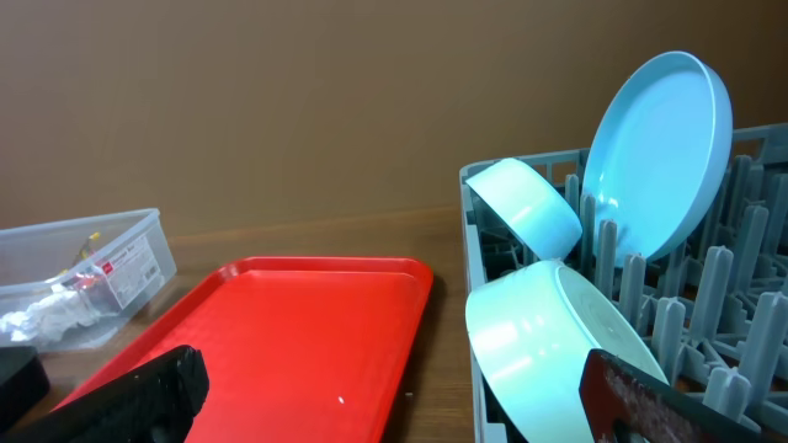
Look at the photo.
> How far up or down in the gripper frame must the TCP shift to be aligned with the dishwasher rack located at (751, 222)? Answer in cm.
5.4 centimeters down
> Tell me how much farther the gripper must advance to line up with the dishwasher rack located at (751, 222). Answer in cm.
20.2 centimeters
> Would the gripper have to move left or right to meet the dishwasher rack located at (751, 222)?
right
